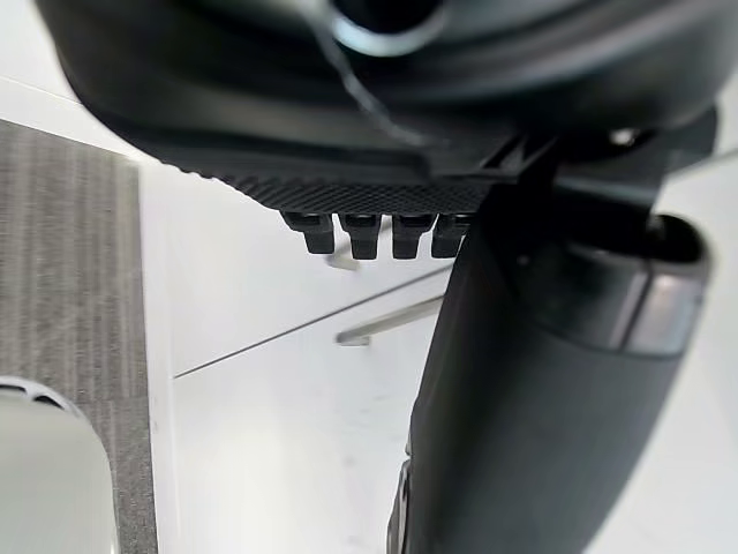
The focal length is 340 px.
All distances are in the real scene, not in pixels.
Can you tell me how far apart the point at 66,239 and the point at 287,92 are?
0.731 meters

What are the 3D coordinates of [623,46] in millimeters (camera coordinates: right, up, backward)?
(26, 27, -37)

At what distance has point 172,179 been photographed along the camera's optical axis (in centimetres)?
56.2

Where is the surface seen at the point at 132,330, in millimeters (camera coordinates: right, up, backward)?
(-438, -61, -596)

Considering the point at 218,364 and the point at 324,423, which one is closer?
the point at 324,423

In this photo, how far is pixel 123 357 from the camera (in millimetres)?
577

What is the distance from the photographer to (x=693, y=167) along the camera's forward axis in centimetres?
14.9

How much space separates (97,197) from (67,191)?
4.1cm

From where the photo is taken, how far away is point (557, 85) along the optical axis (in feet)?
0.134

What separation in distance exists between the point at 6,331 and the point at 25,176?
254 mm

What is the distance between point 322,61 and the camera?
0.040 meters

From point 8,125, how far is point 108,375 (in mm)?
435

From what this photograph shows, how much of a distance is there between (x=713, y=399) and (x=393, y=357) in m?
0.175

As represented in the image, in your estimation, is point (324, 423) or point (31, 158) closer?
point (324, 423)

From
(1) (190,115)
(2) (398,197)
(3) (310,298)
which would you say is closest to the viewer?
(1) (190,115)

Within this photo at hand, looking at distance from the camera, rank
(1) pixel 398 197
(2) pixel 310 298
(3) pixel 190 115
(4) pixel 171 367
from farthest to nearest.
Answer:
(4) pixel 171 367
(2) pixel 310 298
(1) pixel 398 197
(3) pixel 190 115

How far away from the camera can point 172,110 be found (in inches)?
1.73

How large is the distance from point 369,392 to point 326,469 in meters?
0.089

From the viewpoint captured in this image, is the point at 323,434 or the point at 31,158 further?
the point at 31,158

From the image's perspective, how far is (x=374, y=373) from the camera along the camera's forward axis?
0.894 ft

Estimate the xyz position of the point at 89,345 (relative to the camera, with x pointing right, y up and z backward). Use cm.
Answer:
(-47.1, -8.0, -54.7)

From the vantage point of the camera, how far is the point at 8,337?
0.480m

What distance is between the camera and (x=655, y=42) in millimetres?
37
